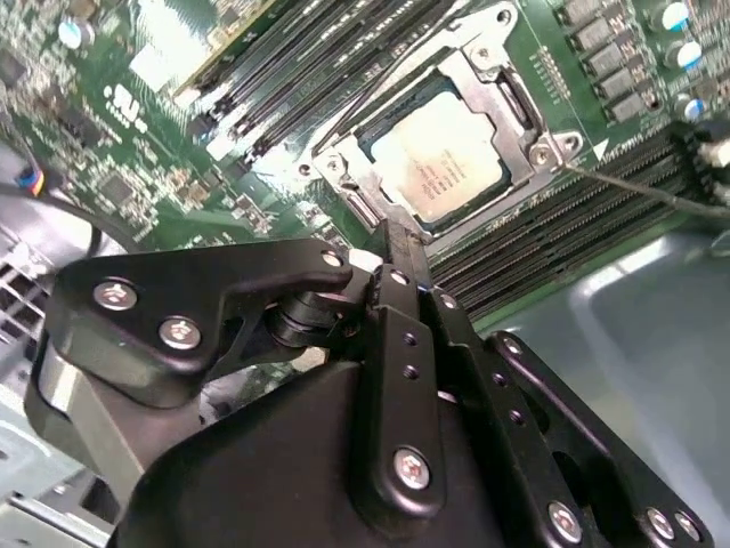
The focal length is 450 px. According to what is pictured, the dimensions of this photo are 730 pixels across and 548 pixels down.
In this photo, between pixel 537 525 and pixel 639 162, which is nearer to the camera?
pixel 537 525

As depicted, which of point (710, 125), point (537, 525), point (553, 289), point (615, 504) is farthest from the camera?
point (553, 289)

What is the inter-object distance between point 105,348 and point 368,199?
14.2 cm

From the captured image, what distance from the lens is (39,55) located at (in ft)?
0.572

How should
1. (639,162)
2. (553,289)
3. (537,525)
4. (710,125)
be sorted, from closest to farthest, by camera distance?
1. (537,525)
2. (710,125)
3. (639,162)
4. (553,289)

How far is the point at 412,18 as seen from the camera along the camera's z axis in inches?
6.36

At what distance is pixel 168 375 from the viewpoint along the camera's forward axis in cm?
6.5

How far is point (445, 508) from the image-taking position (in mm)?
67

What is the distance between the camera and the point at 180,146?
0.628ft

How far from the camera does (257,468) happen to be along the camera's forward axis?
59 mm

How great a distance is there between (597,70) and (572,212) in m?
0.059

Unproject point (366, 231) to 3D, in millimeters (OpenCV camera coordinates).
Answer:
(2, -19, 208)

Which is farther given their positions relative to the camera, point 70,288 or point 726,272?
point 726,272

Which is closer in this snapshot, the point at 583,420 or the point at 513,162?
the point at 583,420

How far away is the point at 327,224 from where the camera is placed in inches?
8.16

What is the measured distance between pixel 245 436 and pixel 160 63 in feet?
0.541

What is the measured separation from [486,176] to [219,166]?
0.113 m

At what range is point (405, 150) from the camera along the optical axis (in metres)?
0.180

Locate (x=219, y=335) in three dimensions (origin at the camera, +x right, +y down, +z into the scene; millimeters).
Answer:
(-24, 10, 74)

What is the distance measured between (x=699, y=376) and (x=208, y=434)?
0.546 feet

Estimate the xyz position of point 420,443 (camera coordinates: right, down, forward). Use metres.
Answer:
(0.009, 0.026, 0.067)

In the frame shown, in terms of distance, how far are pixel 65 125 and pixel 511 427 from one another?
206 mm

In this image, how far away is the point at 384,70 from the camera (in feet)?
0.560
